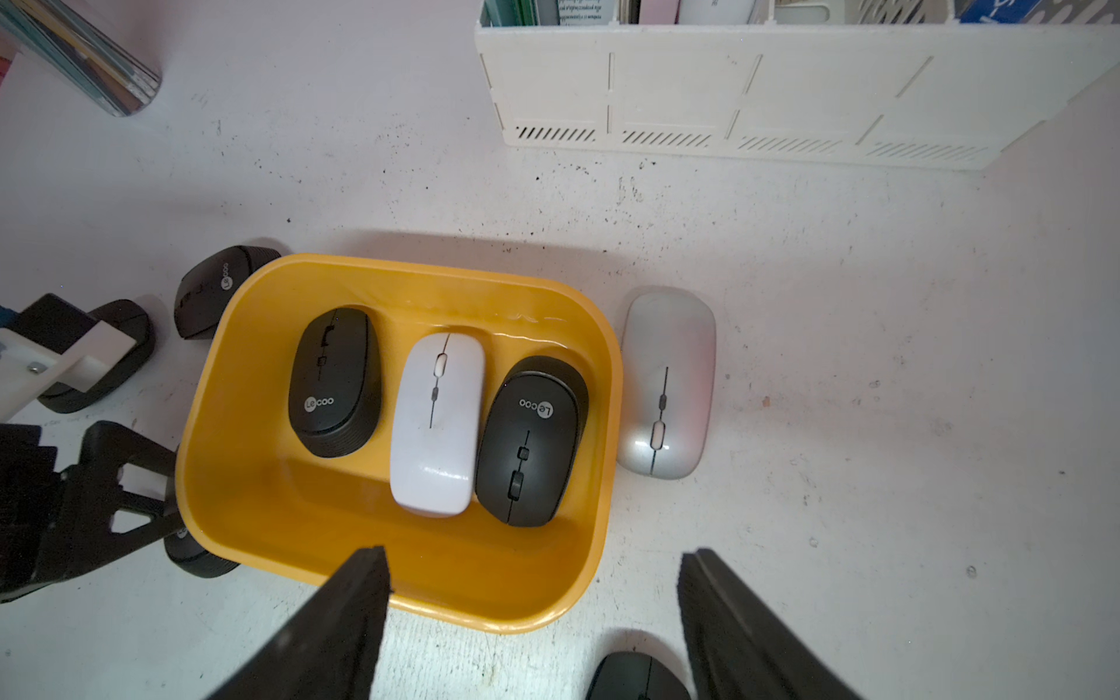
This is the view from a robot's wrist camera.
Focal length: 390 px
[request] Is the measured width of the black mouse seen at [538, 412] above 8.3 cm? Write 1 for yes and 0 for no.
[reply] 0
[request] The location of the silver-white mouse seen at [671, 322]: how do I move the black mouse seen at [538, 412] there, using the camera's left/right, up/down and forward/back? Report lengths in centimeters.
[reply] right: 8.6 cm, up: 5.2 cm, forward: 1.7 cm
